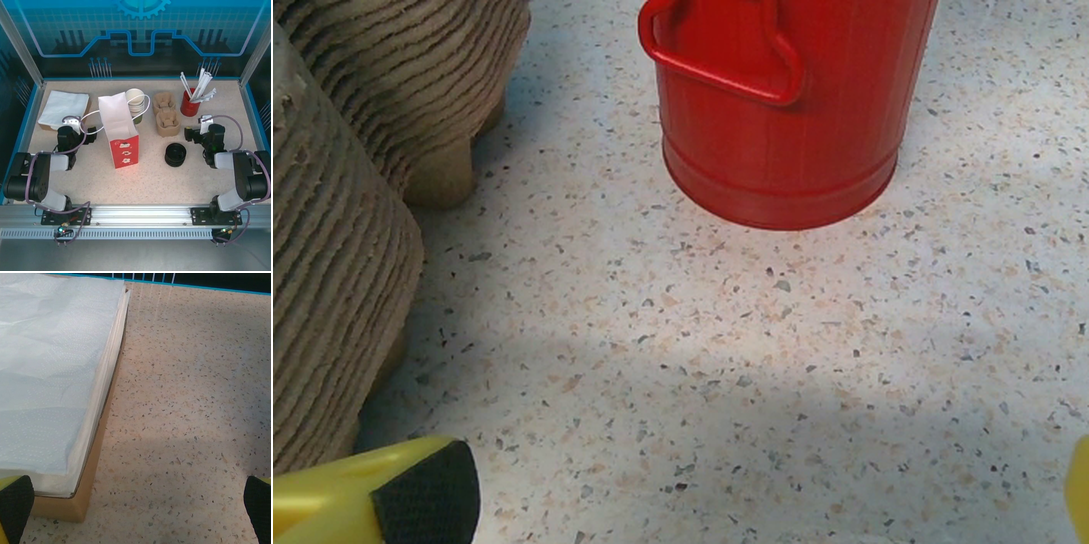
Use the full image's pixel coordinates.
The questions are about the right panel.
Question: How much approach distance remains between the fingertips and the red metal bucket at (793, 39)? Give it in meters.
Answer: About 0.085 meters along the axis.

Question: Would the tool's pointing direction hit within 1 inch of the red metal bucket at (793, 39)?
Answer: No

